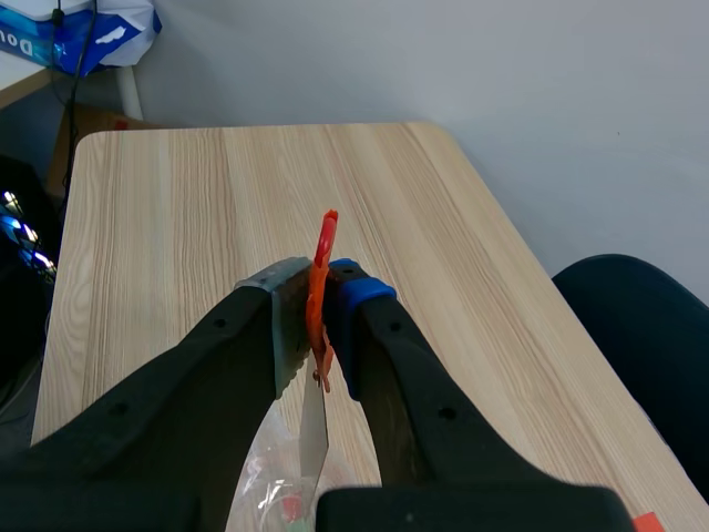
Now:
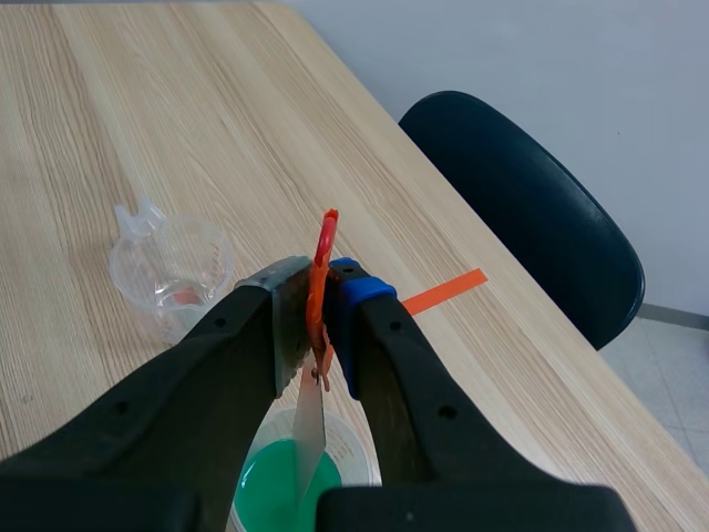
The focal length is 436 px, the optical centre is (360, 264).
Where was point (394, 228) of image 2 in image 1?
[543, 432]
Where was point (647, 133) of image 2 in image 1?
out of view
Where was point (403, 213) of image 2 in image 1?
[555, 409]
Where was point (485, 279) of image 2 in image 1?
[664, 530]
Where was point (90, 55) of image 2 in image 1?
[245, 183]
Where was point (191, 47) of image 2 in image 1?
[339, 175]
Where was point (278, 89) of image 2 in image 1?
[422, 228]
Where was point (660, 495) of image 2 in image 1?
out of view
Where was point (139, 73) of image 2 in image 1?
[286, 205]
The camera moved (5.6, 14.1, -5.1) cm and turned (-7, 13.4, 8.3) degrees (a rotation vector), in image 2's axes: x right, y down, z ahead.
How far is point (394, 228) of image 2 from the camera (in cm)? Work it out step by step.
In image 1: (543, 432)
Lens distortion: small
Without the rotation = (543, 432) rotated by (7, -13.4, -8.3) degrees = (444, 346)
Disparity in y = 346 - 228 = 118 px
Pixels from centre = 346 - 264 = 82 px
Depth = (focal length * move down - pixels from centre * move ahead) / disparity = (436 * 14.1 - 82 * (-5.1)) / 118 = (6147.6 - (-418.2)) / 118 = 6565.8 / 118 = 55.6 cm
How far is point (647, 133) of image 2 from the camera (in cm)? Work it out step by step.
In image 1: out of view, so can't triangulate
Estimated depth ≈ 97.9 cm
